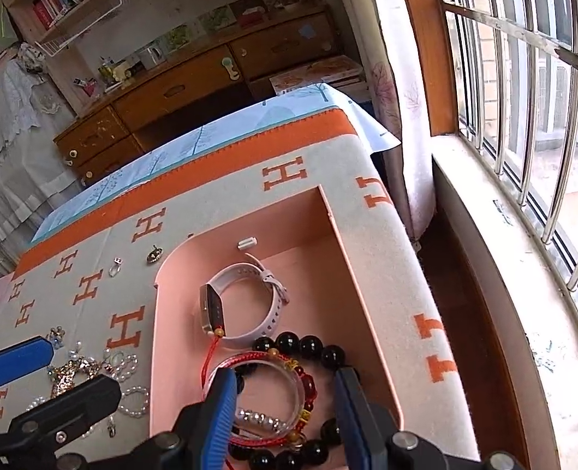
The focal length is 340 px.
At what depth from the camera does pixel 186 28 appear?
4.452 ft

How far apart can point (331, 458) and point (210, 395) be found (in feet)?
0.310

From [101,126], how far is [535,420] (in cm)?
159.7

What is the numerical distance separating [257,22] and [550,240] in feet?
3.611

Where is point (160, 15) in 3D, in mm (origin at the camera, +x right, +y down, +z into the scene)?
(-602, -1106, 1288)

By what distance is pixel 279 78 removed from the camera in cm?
92.7

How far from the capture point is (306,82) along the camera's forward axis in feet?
2.728

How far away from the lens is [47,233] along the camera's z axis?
21.96 inches

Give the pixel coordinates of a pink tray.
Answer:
(353, 291)

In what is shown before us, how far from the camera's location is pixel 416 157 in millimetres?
786

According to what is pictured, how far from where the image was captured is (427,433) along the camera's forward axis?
14.2 cm

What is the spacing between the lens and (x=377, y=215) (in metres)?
0.261

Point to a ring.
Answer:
(114, 267)

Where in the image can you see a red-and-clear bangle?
[261, 359]

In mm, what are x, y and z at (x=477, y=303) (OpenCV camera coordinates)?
(498, 163, 764)

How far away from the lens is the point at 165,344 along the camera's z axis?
19.7cm

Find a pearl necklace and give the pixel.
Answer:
(132, 400)

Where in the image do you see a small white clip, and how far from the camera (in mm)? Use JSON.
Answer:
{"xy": [247, 243], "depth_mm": 251}

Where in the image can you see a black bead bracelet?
(309,345)

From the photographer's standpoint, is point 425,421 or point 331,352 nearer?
point 425,421

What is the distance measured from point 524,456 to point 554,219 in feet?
1.579

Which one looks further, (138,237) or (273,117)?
(273,117)

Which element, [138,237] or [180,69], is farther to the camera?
[180,69]
